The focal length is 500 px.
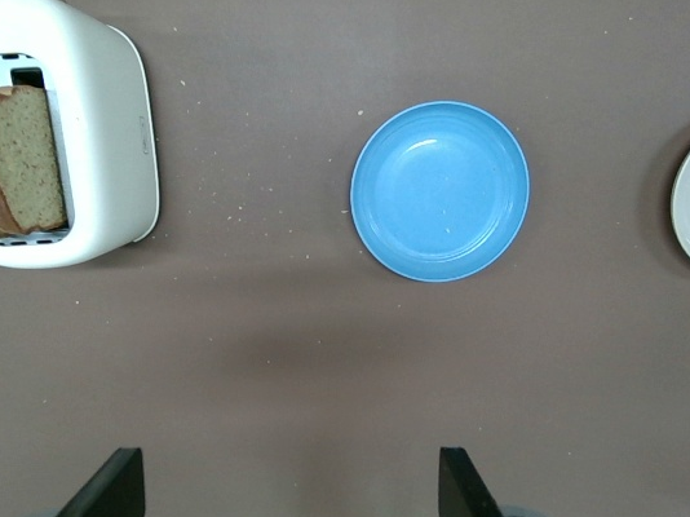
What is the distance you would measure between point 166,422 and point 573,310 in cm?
52.8

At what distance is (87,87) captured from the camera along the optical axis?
398 mm

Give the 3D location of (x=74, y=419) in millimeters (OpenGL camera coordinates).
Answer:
(-347, -206, -620)

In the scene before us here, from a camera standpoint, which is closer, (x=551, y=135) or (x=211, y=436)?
(x=551, y=135)

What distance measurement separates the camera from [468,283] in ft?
1.988

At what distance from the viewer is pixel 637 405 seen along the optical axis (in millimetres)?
652

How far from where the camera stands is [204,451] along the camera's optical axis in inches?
25.13

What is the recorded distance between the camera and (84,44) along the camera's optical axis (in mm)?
400

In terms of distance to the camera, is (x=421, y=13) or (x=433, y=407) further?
(x=433, y=407)

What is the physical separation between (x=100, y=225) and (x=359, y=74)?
1.022 feet

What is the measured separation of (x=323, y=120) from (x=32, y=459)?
1.874ft

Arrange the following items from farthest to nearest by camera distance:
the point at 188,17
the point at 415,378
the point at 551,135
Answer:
the point at 415,378, the point at 551,135, the point at 188,17

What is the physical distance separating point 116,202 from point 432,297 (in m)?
0.365

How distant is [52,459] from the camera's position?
0.631m

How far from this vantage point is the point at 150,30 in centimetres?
52.8

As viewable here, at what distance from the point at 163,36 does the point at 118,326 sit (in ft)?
1.105

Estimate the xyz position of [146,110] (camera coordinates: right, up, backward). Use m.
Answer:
(-0.209, 0.156, -0.522)

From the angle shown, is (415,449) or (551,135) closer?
(551,135)

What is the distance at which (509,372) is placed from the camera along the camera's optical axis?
634mm

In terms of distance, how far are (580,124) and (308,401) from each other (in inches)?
18.02

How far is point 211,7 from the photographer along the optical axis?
1.728 feet

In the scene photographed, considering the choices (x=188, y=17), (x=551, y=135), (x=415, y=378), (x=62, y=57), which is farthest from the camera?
(x=415, y=378)

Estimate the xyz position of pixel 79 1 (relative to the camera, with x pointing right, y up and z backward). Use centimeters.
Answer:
(-28.0, 27.1, -51.9)
